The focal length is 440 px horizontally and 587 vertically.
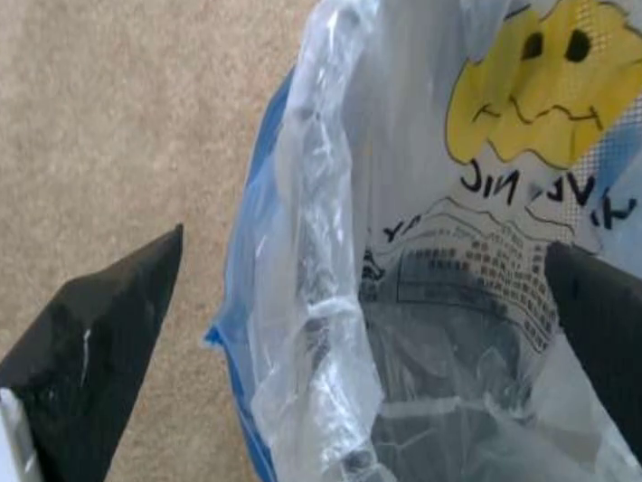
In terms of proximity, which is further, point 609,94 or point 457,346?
point 457,346

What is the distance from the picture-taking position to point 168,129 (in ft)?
1.42

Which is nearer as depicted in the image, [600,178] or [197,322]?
[600,178]

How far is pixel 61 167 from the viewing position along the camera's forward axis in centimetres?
41.1

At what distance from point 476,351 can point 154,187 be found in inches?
12.17

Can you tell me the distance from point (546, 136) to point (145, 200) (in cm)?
33.1

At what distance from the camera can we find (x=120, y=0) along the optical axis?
1.593 ft

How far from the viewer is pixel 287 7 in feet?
1.62

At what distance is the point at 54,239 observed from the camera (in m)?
0.39

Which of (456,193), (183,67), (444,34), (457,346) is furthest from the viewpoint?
(183,67)

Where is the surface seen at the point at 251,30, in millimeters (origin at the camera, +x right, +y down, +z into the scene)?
(-75, -173, 482)

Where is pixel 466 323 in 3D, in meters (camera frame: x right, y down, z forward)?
(0.126, 0.053, 0.373)

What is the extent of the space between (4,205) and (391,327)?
35.6 cm

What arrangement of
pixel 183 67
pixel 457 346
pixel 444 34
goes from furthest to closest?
pixel 183 67, pixel 457 346, pixel 444 34

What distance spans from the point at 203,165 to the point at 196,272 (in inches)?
3.25

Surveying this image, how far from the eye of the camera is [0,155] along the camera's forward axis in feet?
1.36

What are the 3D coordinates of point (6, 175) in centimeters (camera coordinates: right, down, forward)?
(-29.1, -4.5, 40.7)

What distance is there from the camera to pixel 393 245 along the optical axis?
336 mm

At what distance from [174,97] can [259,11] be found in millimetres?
124

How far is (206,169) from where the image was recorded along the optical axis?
419 millimetres

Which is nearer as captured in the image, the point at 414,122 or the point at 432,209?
the point at 414,122

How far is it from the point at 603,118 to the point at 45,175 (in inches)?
17.64

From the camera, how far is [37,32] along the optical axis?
0.47 metres
